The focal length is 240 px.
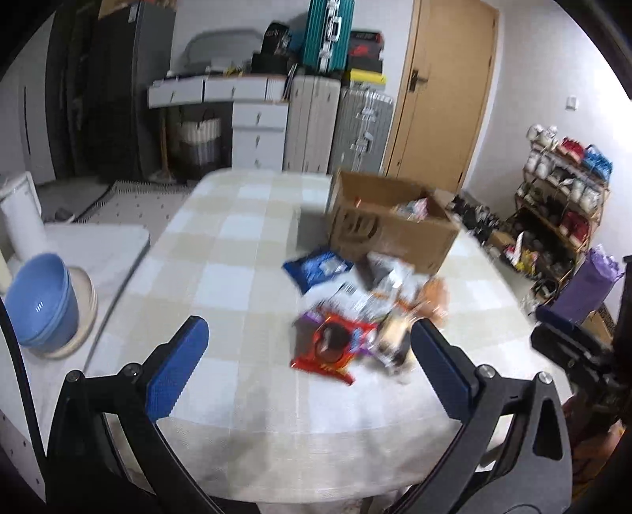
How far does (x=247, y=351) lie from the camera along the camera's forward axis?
25.9 centimetres

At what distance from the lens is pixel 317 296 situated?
0.344m

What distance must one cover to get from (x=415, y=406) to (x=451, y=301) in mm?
206

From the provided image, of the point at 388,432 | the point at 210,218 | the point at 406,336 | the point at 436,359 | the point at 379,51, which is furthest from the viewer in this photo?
the point at 379,51

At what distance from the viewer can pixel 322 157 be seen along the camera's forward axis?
1.611 metres

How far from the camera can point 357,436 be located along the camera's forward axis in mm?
191

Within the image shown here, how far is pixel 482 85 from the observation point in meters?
1.598

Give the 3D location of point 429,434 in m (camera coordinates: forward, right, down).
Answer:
(0.188, 0.134, 0.210)

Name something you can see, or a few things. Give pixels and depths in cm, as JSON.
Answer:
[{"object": "table", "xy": [245, 244], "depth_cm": 41.7}, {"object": "open cardboard box", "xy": [388, 233], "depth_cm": 37.1}, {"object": "red packet", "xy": [328, 347], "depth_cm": 25.4}, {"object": "blue bag", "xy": [316, 269], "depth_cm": 35.7}]

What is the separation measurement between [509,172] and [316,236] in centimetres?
226.3

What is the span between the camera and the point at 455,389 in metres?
0.061

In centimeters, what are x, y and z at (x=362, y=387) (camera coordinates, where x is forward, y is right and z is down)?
(23.9, 5.9, 15.8)

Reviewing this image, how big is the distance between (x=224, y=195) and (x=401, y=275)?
0.436m

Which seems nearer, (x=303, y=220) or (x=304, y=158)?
(x=303, y=220)

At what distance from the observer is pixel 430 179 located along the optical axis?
2290 millimetres

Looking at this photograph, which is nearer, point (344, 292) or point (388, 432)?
point (388, 432)

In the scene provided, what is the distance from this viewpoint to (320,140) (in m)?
1.529

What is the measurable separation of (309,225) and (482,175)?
2.487 metres
